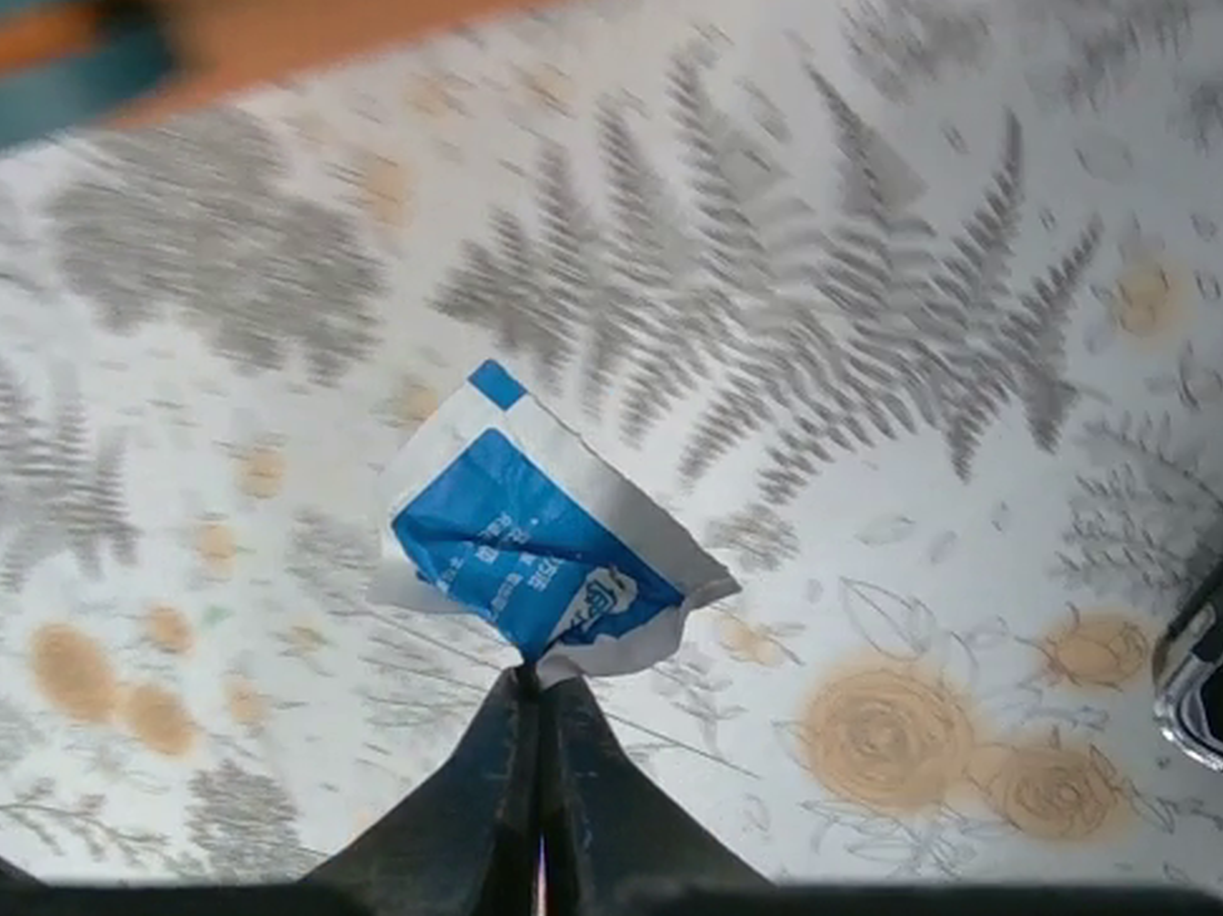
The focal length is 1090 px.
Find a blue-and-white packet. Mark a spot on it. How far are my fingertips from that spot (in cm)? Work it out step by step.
Where the fingertips would meet: pixel (543, 687), depth ≈ 14.9 cm
Blue-and-white packet: pixel (534, 542), depth ≈ 13.8 cm
Ahead = object depth − fingertip depth = 13.8 − 14.9 = -1.1 cm
Right of the fingertips ≈ -0.1 cm
Down from the fingertips ≈ -2.0 cm
Distance = √(ahead² + right² + down²) = √((-1.1)² + (-0.1)² + (-2.0)²) = 2.3 cm
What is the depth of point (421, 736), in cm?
34.5
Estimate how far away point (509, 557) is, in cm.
13.9
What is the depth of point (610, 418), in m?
0.283
